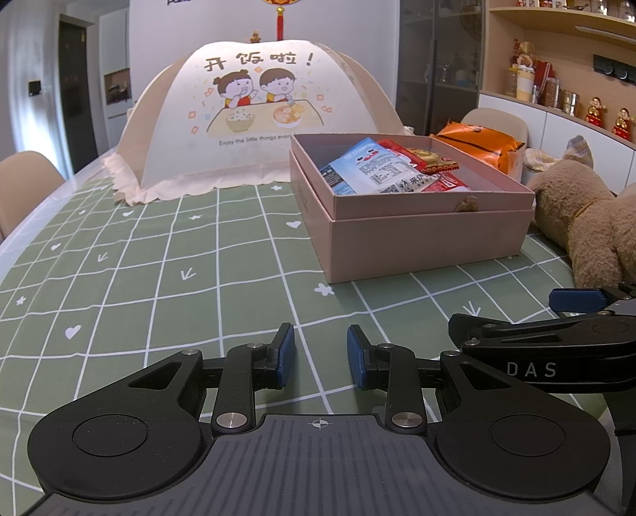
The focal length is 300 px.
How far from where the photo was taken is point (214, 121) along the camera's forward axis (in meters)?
0.37

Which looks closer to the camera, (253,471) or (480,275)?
(253,471)

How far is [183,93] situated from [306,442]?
0.47 meters

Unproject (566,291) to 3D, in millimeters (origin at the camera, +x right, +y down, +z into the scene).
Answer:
(120, 14, 107)

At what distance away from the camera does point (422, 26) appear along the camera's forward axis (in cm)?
134.1

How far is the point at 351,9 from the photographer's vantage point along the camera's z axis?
4.729 feet

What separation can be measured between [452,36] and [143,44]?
1857mm

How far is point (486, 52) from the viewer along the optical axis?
986 millimetres

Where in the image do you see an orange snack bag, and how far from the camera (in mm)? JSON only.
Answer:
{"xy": [480, 144], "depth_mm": 384}

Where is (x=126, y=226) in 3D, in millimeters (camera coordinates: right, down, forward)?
(-219, -41, 286)

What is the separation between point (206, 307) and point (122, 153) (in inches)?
25.06

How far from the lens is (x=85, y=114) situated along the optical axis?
2.45 meters

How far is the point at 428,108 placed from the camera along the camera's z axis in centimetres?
155.4

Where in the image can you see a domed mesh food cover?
[254,115]

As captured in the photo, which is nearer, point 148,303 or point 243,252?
point 148,303

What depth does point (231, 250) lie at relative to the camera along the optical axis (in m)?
0.25

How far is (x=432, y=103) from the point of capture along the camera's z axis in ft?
4.96

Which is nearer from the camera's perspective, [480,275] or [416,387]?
[416,387]

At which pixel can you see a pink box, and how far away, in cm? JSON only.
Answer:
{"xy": [421, 238], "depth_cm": 20.9}

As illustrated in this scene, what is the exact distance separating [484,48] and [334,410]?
1.60 metres

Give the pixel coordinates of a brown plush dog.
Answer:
(588,222)
